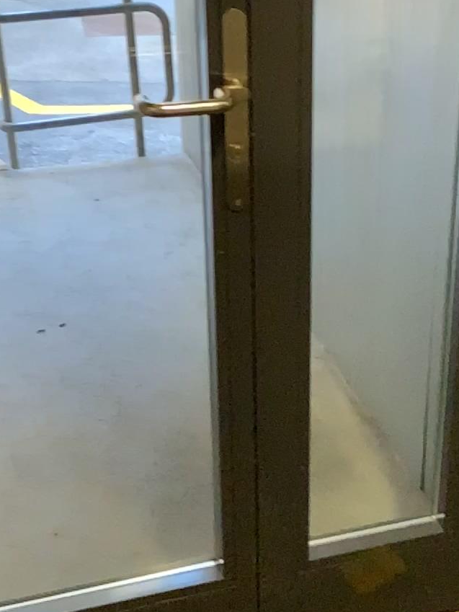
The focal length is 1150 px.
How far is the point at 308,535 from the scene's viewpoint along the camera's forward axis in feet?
6.68

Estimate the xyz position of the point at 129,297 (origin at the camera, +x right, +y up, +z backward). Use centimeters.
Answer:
(-28, 3, -330)

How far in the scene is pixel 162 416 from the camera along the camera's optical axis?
2750 millimetres

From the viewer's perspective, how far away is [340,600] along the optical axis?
81.3 inches

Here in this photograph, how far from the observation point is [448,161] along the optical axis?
201 centimetres

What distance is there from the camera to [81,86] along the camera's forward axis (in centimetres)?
385

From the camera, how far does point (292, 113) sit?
161 cm

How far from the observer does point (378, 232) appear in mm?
2395

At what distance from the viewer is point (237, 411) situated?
1821 mm

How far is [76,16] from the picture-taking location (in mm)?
3798
